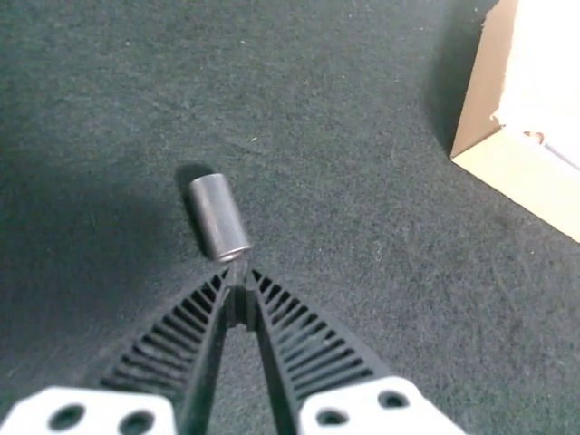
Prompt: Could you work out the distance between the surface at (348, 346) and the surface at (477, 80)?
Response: 216 mm

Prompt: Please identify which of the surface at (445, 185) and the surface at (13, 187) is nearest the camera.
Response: The surface at (13, 187)

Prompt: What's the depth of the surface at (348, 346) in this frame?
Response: 92 mm

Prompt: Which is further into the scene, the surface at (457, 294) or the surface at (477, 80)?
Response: The surface at (477, 80)

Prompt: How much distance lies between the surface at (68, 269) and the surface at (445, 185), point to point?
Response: 183 mm

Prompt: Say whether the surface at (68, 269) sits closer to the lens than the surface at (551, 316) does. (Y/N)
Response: Y

